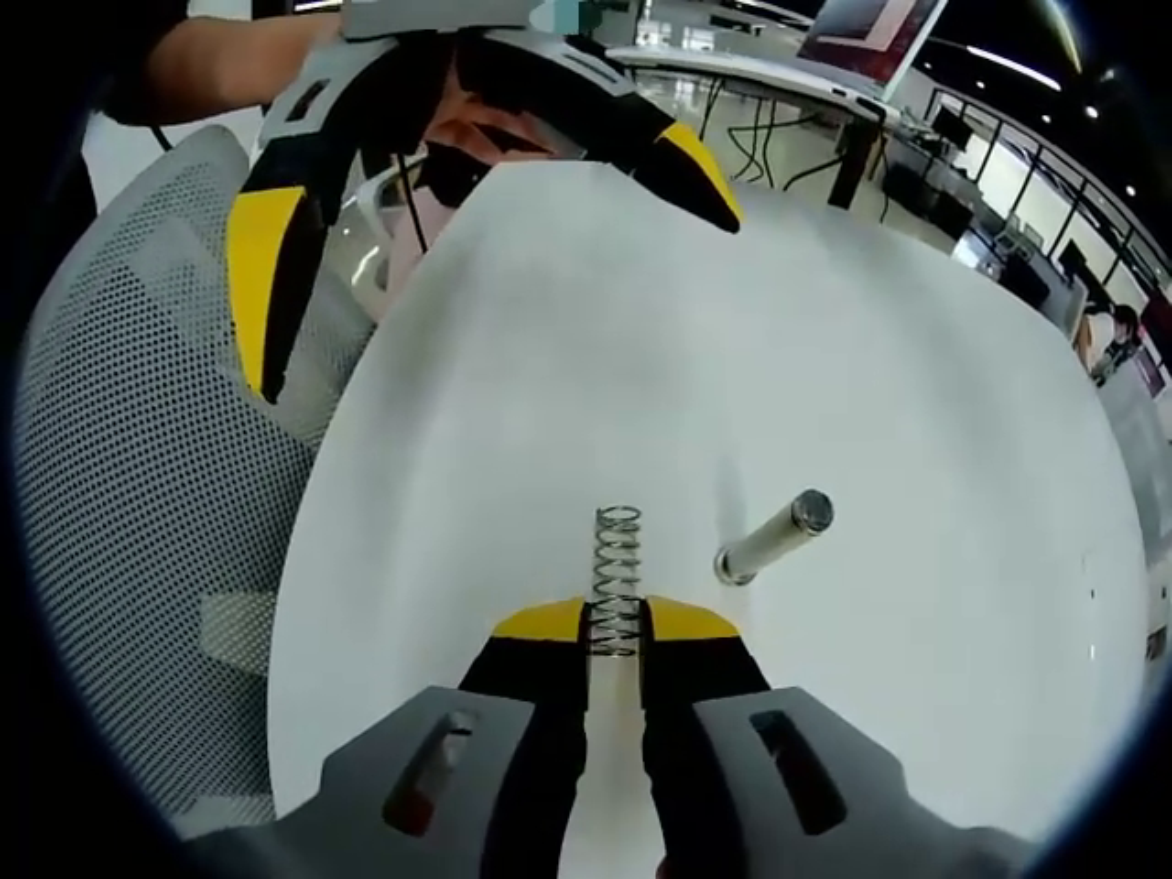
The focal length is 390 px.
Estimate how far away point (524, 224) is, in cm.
26.0
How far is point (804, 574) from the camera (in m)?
0.131
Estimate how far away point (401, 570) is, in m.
0.124
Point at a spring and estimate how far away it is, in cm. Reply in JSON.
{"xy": [616, 522], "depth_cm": 14.0}
